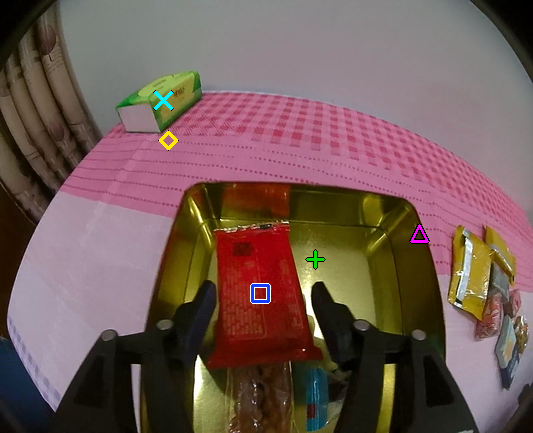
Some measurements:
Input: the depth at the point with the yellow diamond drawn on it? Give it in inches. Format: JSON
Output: {"estimate_in": 9.9}
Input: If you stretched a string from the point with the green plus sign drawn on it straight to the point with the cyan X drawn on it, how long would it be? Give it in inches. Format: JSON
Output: {"estimate_in": 11.9}
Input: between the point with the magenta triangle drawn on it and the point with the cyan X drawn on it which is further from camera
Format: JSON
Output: {"estimate": "point with the cyan X drawn on it"}
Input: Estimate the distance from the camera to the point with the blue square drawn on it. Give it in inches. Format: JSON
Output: {"estimate_in": 4.7}
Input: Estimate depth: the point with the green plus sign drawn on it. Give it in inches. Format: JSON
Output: {"estimate_in": 6.2}
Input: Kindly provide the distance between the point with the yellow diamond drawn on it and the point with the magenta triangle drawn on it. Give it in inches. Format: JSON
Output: {"estimate_in": 12.3}
